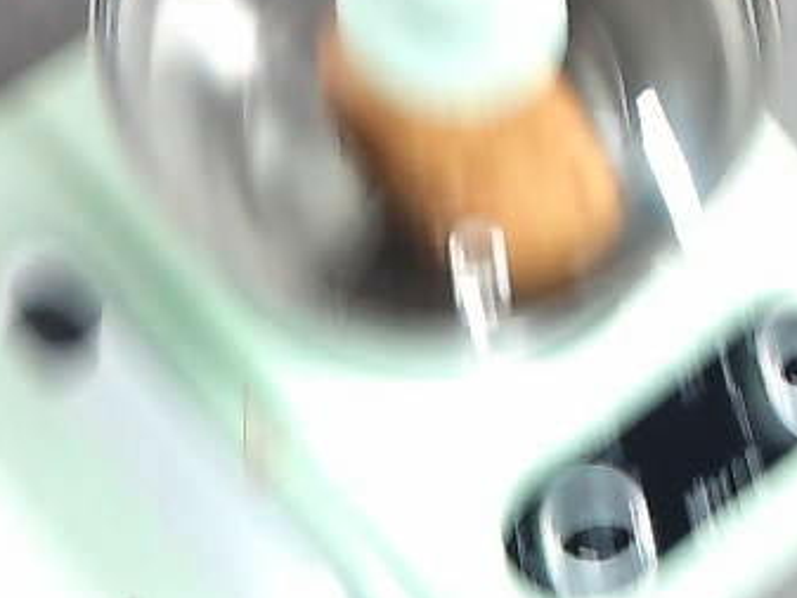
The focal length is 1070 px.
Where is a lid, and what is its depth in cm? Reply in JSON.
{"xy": [436, 65], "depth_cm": 22.1}
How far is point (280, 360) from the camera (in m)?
0.32
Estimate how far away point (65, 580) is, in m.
0.28
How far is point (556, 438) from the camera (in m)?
0.33
